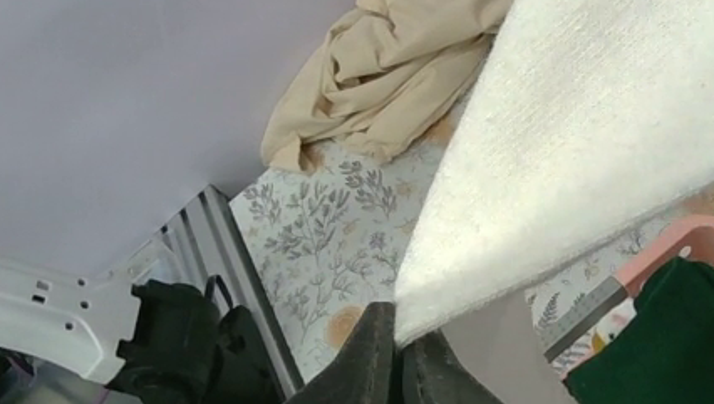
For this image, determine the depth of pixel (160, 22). It's 74.0 centimeters away.
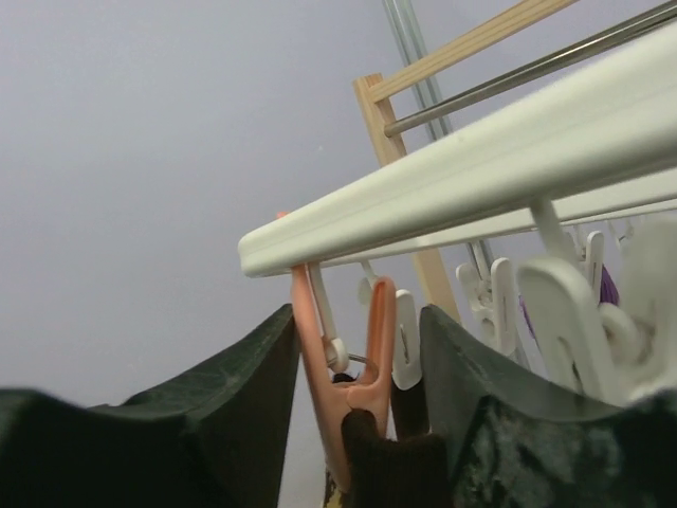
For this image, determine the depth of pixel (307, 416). It's 71.3 centimeters away.
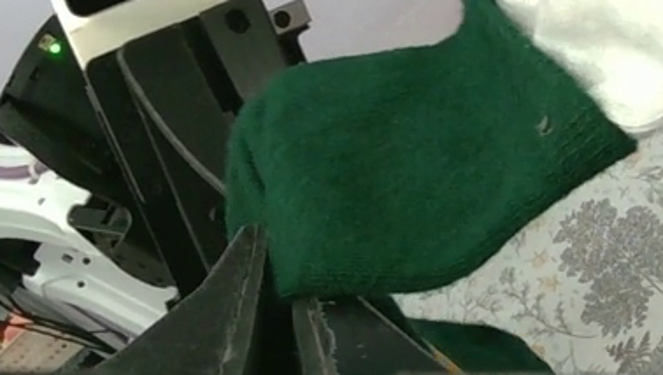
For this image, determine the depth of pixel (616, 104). It's 10.8 centimeters away.
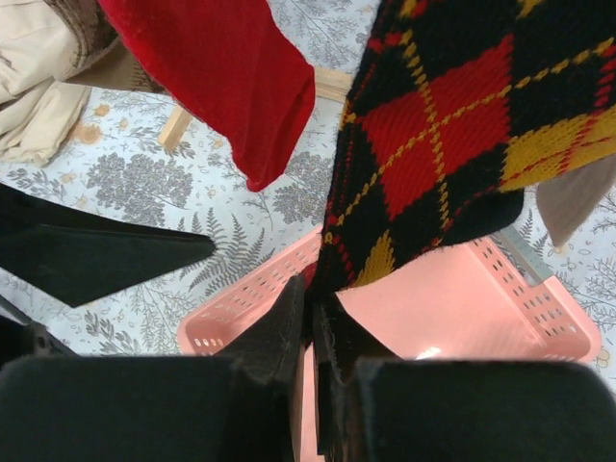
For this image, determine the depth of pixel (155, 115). It's 55.5 centimeters away.
